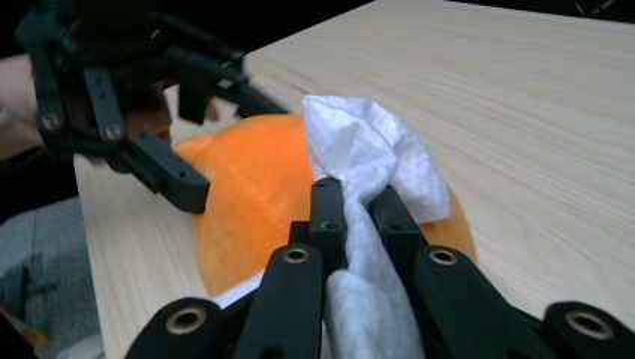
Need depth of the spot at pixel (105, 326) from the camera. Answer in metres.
0.209 m
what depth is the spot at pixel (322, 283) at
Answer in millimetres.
64 mm
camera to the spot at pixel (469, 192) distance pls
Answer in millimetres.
237 mm
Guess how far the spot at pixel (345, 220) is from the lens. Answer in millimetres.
85 mm
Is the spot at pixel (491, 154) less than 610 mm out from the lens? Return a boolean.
true
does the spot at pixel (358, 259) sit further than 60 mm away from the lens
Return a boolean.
true
